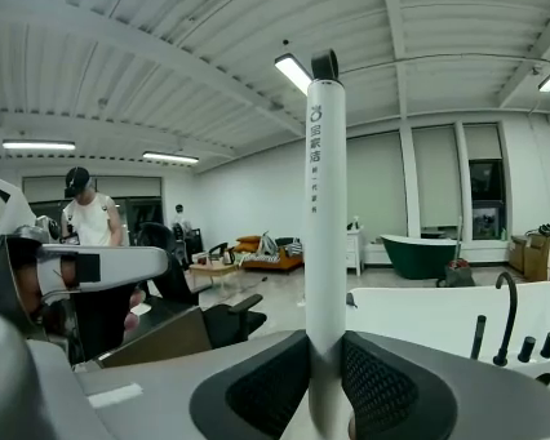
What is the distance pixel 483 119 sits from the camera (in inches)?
72.24

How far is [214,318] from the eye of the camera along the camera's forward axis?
1279 millimetres

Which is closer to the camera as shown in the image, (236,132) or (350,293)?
(350,293)

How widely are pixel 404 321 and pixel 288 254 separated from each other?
268.6 cm

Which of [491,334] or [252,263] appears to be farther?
[252,263]

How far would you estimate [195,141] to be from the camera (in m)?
3.832

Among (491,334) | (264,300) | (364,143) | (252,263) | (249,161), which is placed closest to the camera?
(491,334)

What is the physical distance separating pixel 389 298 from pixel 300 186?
3205 millimetres

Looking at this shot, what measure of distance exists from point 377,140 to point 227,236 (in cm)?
420.3

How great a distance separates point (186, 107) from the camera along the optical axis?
2.660 metres

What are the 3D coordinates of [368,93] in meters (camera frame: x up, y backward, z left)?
(1.886, -2.349, -1.248)

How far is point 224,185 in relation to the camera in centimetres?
521.3

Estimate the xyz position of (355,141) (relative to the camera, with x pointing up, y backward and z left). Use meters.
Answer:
(1.497, -3.274, -1.428)

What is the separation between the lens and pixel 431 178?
8.272 feet

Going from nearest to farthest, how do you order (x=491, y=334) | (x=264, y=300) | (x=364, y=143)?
(x=491, y=334), (x=264, y=300), (x=364, y=143)

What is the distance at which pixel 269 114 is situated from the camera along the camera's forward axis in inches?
107.85

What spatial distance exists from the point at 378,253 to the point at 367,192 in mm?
1127

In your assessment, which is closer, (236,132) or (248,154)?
(236,132)

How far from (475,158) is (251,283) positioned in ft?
14.482

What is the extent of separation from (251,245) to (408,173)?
10.864ft

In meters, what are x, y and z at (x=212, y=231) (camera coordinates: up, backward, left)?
(-0.314, -5.608, 1.769)

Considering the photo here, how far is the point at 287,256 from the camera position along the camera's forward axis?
11.480ft

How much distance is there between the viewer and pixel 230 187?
5.076 metres
